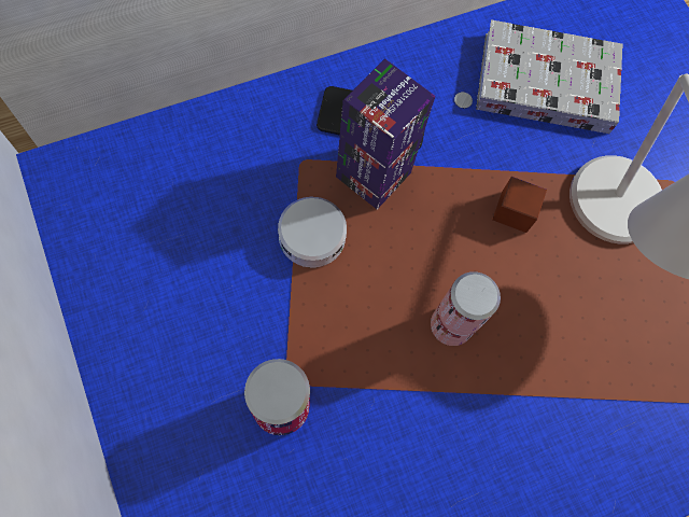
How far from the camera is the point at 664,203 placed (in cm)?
70.3

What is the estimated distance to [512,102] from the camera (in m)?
0.936

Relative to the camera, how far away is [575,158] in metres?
0.947

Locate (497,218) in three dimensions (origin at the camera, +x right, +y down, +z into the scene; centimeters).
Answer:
(19.8, -5.2, 89.5)

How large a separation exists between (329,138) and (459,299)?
32.5 cm

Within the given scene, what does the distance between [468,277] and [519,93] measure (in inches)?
13.21

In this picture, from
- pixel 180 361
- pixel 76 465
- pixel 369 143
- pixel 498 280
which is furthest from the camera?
pixel 498 280

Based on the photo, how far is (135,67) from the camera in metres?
1.096

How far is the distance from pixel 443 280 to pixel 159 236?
0.362m

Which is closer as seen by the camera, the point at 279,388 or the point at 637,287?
the point at 279,388

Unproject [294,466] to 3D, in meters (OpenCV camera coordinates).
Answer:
(-0.057, 0.238, 0.792)

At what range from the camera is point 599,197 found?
35.70 inches

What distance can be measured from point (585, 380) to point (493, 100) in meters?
0.385

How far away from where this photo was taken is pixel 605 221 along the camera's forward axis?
2.939 ft

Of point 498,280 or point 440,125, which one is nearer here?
point 498,280

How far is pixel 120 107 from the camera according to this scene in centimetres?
117.2

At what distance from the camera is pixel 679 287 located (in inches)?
35.04
